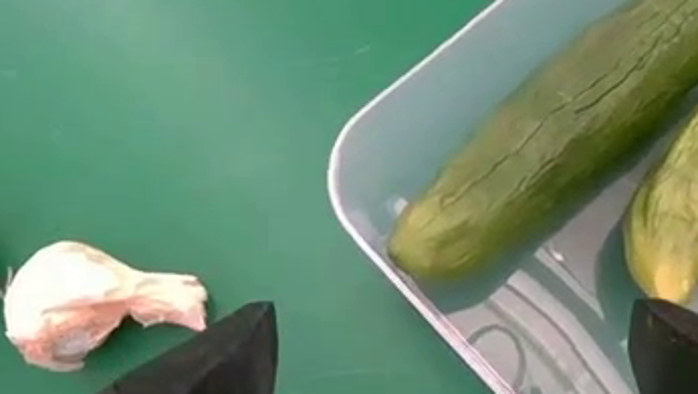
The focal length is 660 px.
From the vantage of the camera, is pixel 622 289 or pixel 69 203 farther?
pixel 69 203

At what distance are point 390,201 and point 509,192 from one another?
3.9cm

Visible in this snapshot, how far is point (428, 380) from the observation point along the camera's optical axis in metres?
0.229

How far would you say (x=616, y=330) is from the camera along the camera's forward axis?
0.226 meters

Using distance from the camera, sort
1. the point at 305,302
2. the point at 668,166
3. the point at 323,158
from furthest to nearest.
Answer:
the point at 323,158 > the point at 305,302 > the point at 668,166

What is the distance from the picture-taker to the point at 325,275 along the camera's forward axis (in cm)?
25.0

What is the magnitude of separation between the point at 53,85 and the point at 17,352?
0.392 ft

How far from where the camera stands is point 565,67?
21.7 cm

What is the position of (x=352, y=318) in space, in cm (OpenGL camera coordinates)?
(0.2, -4.5, -24.2)

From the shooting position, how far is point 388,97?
0.180m

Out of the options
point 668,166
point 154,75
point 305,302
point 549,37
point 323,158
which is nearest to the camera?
point 668,166

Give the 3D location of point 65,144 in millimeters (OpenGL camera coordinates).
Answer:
(-122, 22, -291)

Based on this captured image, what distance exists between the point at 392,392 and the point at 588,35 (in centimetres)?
14.2

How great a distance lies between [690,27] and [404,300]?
0.136 meters

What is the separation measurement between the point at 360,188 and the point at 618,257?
107mm

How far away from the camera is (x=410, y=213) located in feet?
0.681

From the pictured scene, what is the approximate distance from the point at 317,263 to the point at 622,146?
0.387ft

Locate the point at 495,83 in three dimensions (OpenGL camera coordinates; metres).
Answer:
(0.049, 0.037, -0.217)

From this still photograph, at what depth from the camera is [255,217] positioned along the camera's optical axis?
0.264 meters

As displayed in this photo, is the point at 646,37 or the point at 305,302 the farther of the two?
the point at 305,302

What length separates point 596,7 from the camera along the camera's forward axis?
230 mm

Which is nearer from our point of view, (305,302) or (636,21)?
(636,21)

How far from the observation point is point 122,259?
266 mm
